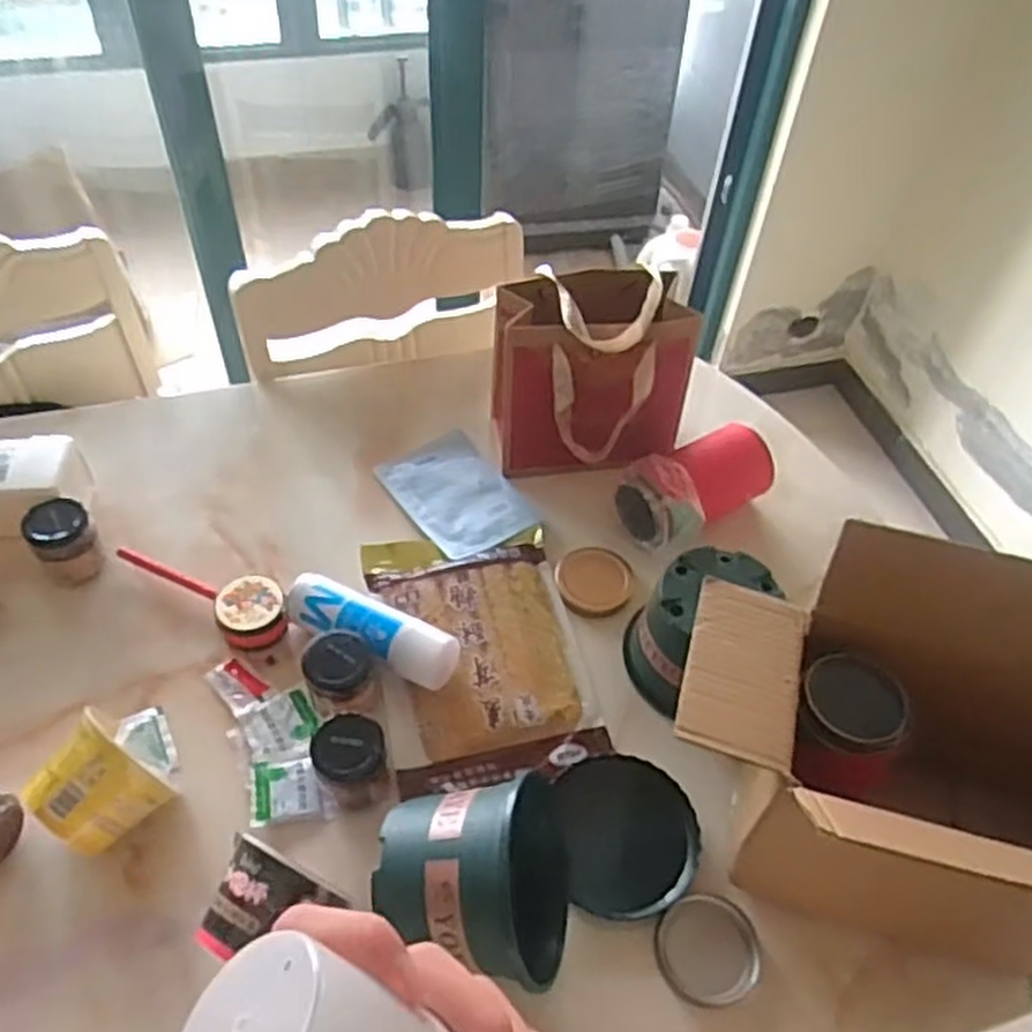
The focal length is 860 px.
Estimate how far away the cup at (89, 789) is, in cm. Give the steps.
Edges: (161, 712), (60, 840)
Physical size ≈ 12.7 cm
Size in the image = √((161 − 60)² + (840 − 712)²) = 163 px
Distance from the camera = focal length × physical size ÷ size in the image = 860 × 12.7 ÷ 163 = 67.0 cm
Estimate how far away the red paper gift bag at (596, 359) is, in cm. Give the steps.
Edges: (594, 269), (594, 469)
Physical size ≈ 21.5 cm
Size in the image = 469 − 269 = 200 px
Distance from the camera = focal length × physical size ÷ size in the image = 860 × 21.5 ÷ 200 = 92.5 cm
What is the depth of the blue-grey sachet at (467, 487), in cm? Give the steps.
Edges: (375, 469), (539, 528)
Physical size ≈ 19.1 cm
Size in the image = √((539 − 375)² + (528 − 469)²) = 174 px
Distance from the camera = focal length × physical size ÷ size in the image = 860 × 19.1 ÷ 174 = 94.4 cm
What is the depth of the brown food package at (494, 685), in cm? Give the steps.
Edges: (424, 540), (465, 789)
Physical size ≈ 23.9 cm
Size in the image = √((465 − 424)² + (789 − 540)²) = 252 px
Distance from the camera = focal length × physical size ÷ size in the image = 860 × 23.9 ÷ 252 = 81.6 cm
